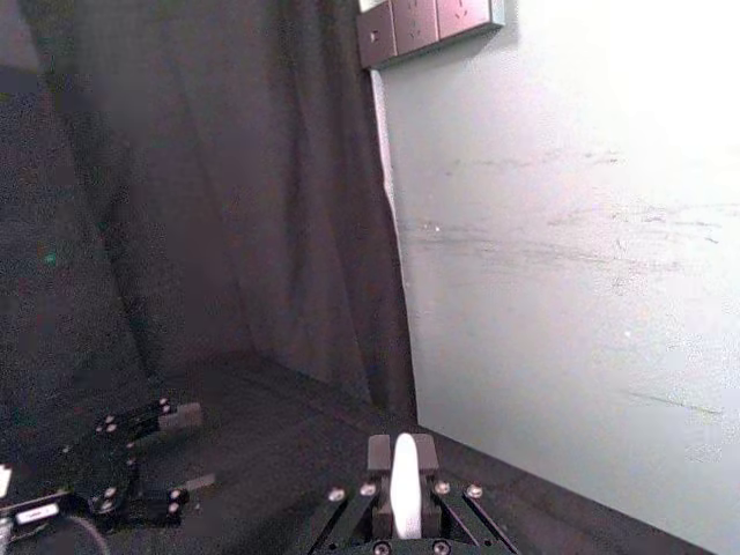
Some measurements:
Of the spot at (82, 162) and the spot at (428, 431), the more remote from the camera is the spot at (82, 162).
Of the spot at (717, 353) and the spot at (487, 126), the more remote from the camera is the spot at (487, 126).
Of the spot at (208, 264) and the spot at (58, 215), the more remote from the camera is the spot at (208, 264).
In camera coordinates, the spot at (263, 511) has a depth of 434 mm.
A string stretched from the spot at (487, 126) to the spot at (263, 511) would measure 607 mm.
